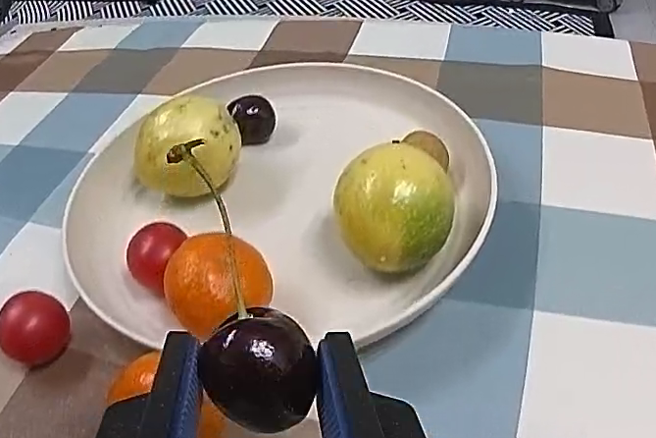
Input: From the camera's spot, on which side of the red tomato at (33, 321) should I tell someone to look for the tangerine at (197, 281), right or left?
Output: Right
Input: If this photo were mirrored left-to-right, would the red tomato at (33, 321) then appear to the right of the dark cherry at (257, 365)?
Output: Yes
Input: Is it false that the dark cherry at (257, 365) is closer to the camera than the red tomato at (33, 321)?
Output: No
